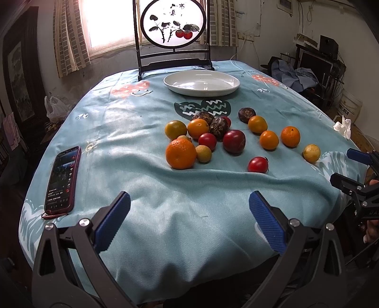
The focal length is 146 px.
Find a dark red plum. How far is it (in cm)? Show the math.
Pixel: (234, 141)
Edges: (234, 129), (234, 154)
Apparent size = 154 - 129 = 25 px
Real size ≈ 4.1 cm
Depth = focal length × real size / apparent size = 146 × 4.1 / 25 = 23.9 cm
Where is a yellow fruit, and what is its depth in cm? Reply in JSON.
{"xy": [312, 153], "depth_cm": 20.2}
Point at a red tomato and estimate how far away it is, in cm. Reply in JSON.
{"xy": [257, 164], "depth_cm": 19.6}
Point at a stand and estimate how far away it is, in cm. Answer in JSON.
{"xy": [173, 36], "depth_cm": 52.3}
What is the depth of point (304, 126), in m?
0.293
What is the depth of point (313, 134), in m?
0.271
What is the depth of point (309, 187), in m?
0.158
